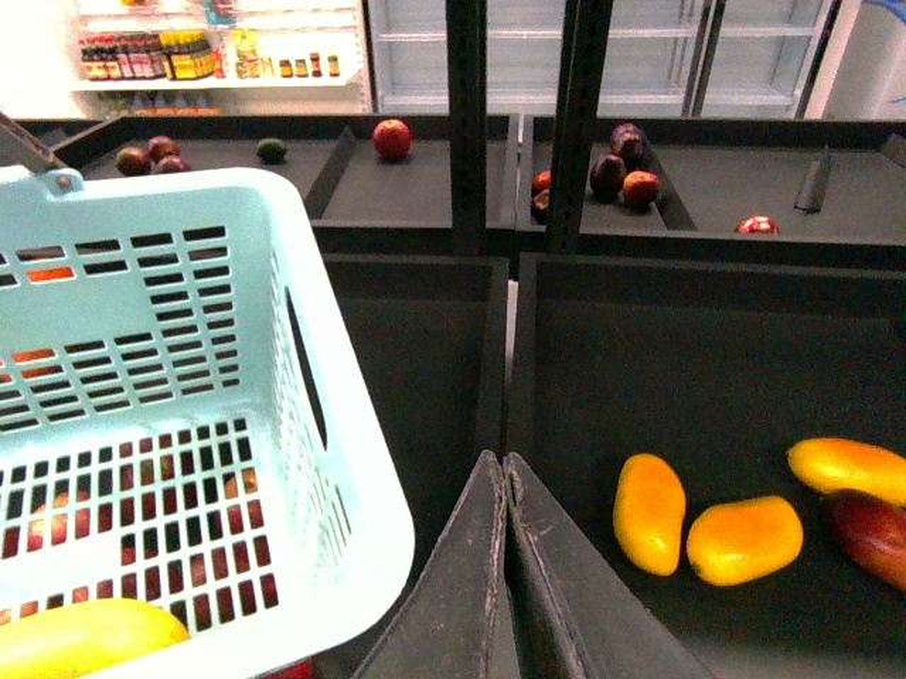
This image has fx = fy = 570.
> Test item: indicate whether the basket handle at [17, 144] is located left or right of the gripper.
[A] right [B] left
B
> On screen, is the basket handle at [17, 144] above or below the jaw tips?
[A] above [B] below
A
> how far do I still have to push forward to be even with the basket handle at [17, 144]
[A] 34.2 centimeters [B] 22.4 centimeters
B
